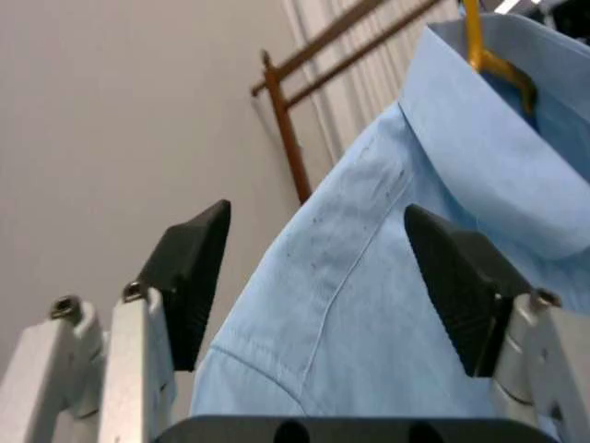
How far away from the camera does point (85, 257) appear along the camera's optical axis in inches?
17.98

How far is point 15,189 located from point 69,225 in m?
0.071

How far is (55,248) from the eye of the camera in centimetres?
42.9

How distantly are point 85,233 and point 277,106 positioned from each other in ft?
2.176

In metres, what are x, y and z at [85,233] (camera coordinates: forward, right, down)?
(0.464, -0.324, 0.013)

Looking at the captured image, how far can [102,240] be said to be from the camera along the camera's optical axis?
19.00 inches

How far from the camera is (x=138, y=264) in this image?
1.711 ft

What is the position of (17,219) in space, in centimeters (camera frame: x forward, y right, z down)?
(40.3, -37.4, -0.4)

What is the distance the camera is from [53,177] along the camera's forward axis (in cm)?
45.0

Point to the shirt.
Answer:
(416, 277)

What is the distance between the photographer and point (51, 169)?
0.450 metres

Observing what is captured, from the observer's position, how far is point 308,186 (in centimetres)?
101.0

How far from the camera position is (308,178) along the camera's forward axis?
3.623ft
